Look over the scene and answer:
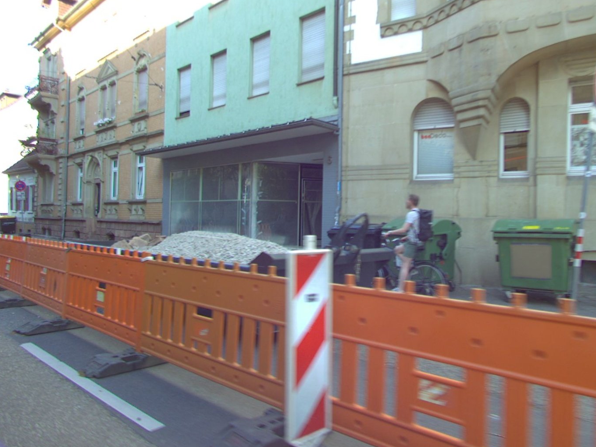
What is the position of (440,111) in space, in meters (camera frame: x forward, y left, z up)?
(9.73, -3.26, 2.48)

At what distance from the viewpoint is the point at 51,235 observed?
2665 centimetres

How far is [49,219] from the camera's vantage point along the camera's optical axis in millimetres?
27175

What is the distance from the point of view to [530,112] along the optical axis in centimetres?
866

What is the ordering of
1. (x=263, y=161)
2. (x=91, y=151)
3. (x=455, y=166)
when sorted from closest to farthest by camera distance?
(x=455, y=166)
(x=263, y=161)
(x=91, y=151)

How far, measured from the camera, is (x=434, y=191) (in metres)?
9.54

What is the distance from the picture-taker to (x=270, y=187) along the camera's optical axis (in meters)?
13.5

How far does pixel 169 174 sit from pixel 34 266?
10160 millimetres

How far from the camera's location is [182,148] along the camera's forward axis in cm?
1460

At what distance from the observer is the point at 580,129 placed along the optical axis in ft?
26.9

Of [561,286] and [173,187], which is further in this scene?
[173,187]

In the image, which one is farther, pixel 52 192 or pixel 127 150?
pixel 52 192

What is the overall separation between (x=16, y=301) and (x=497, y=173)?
9632 millimetres

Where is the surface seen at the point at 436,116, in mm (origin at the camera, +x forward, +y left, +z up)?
(9803, -3170, 2395)

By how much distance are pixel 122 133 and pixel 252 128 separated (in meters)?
9.71

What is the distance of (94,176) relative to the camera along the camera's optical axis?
916 inches

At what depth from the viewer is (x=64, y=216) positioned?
25.6 metres

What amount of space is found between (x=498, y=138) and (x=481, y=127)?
2.24 feet

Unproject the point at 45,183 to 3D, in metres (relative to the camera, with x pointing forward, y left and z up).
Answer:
(27.50, 15.37, 2.43)

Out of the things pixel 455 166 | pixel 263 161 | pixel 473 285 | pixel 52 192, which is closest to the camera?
pixel 473 285

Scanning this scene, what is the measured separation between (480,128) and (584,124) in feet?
6.27

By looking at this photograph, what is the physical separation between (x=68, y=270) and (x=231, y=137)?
7.21 metres

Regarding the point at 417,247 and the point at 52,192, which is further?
the point at 52,192
